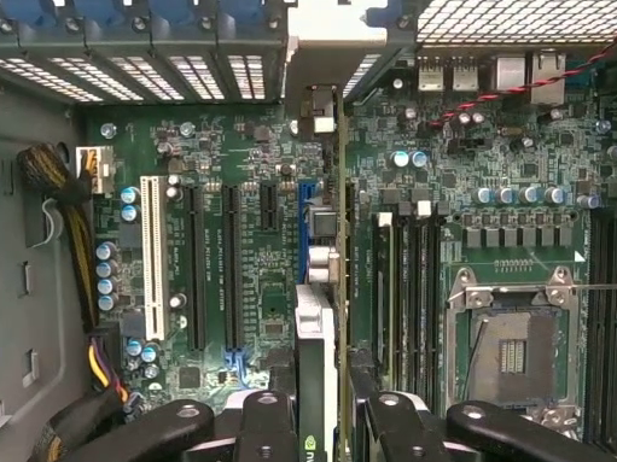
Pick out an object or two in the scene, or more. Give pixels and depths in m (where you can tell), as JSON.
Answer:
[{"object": "gpu", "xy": [316, 332]}, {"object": "CPU socket", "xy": [516, 339], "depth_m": 0.272}]

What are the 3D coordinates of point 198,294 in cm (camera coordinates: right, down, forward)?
(-5.8, 3.4, 25.2)

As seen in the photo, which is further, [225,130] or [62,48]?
[225,130]

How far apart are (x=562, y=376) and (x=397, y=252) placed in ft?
0.40

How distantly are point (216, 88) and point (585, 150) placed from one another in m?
0.20

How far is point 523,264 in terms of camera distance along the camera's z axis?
0.27 metres

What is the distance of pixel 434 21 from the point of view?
0.19m

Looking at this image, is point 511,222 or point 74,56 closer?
point 74,56

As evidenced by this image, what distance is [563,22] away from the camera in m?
0.19

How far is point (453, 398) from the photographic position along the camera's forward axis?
272 mm

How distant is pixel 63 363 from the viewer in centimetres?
22.8

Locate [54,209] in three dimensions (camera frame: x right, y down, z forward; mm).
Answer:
(-114, -10, 207)

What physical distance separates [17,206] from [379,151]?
17.5 centimetres

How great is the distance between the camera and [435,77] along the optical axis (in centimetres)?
24.0

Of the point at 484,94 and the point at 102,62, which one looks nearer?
the point at 102,62

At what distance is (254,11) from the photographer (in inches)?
5.25

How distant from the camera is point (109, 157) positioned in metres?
0.24

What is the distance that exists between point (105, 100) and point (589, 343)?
294 mm
